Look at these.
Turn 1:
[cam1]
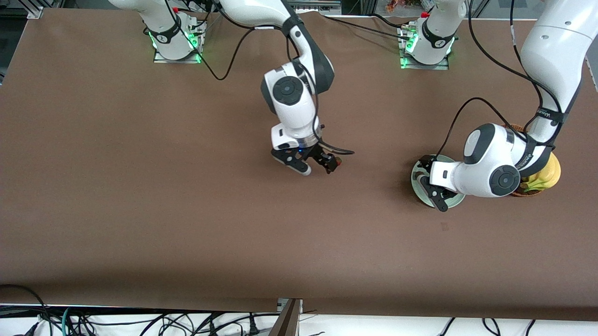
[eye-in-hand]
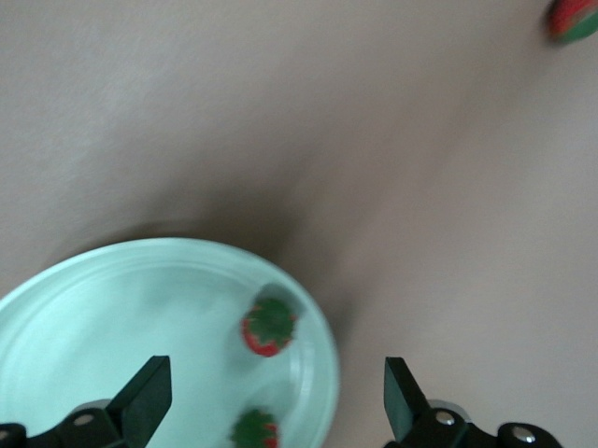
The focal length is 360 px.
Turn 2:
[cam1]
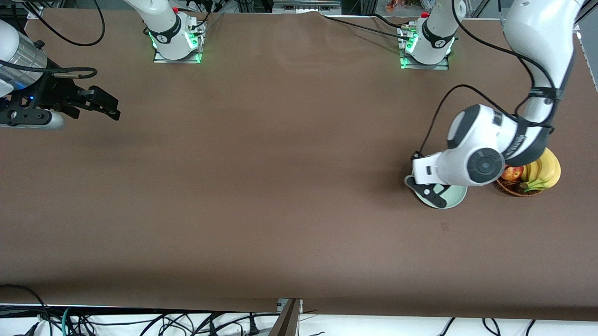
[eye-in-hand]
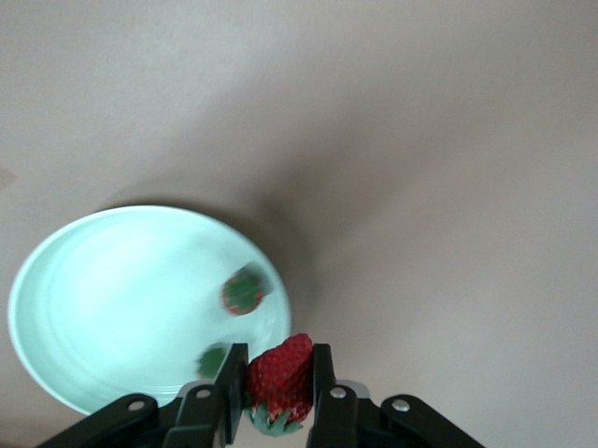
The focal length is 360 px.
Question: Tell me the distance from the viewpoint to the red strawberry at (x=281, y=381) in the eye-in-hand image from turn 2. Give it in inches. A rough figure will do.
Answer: 5

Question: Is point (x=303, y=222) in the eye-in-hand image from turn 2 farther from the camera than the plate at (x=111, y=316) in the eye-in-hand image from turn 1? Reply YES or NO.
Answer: YES

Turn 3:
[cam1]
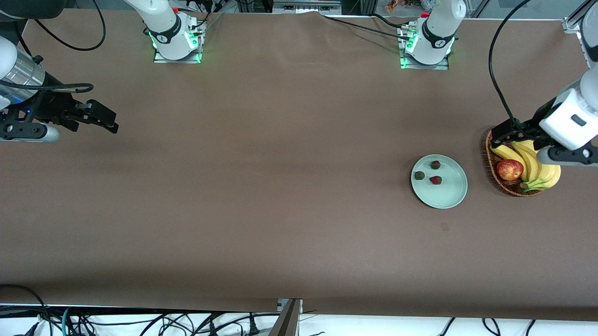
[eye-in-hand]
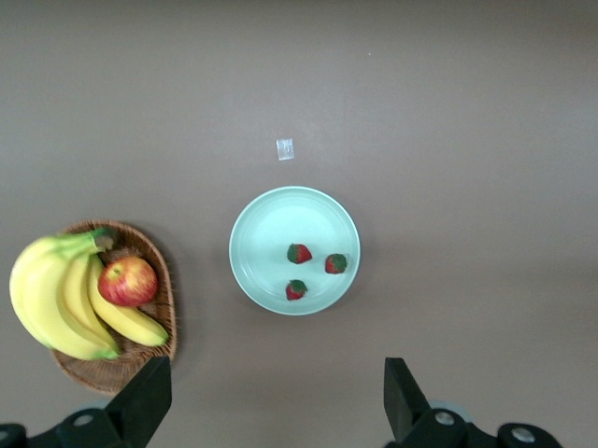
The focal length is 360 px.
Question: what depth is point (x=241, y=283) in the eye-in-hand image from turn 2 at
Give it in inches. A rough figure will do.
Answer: 11

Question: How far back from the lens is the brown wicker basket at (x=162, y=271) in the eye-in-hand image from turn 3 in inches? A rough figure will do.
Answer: 22

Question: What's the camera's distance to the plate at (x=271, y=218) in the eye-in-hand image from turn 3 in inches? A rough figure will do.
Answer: 22

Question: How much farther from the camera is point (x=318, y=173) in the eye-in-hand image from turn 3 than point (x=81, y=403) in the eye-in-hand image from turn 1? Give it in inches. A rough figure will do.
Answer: 14

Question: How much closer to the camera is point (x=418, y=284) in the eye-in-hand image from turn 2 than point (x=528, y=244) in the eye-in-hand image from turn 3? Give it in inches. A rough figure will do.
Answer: 9

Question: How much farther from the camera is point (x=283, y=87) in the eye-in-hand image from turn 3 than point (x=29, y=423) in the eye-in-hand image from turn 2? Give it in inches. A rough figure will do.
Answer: 9

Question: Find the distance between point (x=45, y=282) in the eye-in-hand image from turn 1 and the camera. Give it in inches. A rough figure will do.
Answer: 7

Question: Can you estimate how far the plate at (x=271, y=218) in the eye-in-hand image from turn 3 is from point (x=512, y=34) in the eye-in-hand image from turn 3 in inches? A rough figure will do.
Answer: 18

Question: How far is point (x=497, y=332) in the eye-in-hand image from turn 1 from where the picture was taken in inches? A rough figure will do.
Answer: 12

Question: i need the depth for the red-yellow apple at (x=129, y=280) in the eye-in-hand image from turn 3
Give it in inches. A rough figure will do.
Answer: 20

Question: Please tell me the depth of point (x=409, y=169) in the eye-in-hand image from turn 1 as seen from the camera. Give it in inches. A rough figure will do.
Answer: 10

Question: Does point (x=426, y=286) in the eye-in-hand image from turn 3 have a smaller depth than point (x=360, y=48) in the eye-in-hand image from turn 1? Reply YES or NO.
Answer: NO

